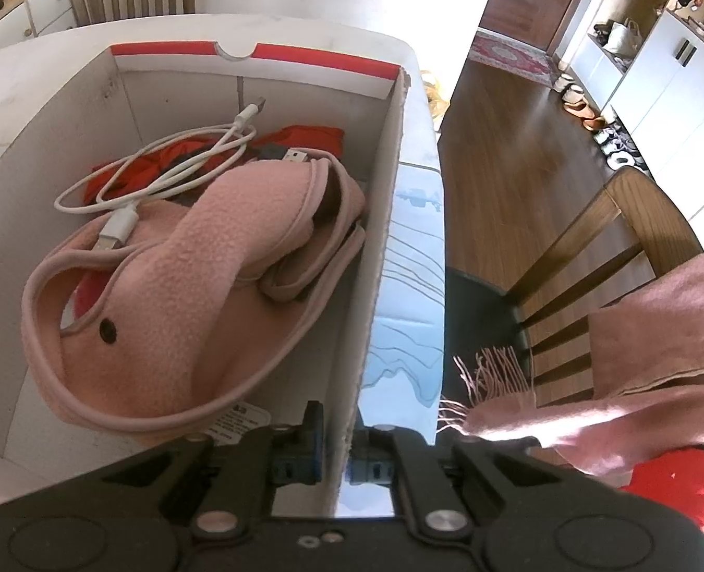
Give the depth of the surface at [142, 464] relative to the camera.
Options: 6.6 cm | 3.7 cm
6.6 cm
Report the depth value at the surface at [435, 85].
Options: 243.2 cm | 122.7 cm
122.7 cm
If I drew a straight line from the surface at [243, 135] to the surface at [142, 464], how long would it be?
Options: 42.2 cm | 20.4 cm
20.4 cm
